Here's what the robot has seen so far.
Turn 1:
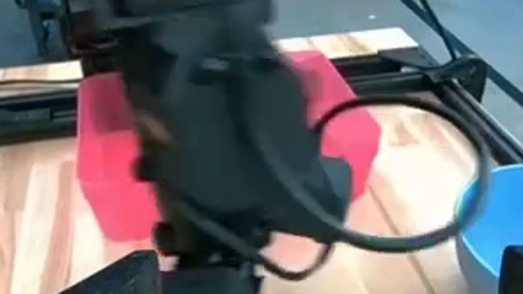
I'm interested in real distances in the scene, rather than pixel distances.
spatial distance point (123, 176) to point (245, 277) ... 0.298 metres
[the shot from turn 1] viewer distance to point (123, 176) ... 0.552 metres
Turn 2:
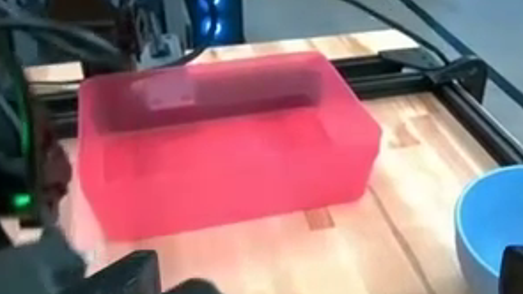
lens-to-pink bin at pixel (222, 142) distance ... 0.602 metres
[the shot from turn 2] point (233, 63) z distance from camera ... 0.621 metres
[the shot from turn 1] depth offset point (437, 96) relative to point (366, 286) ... 0.238 metres
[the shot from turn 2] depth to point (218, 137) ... 0.612 metres
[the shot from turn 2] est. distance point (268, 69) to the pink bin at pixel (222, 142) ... 0.094 metres
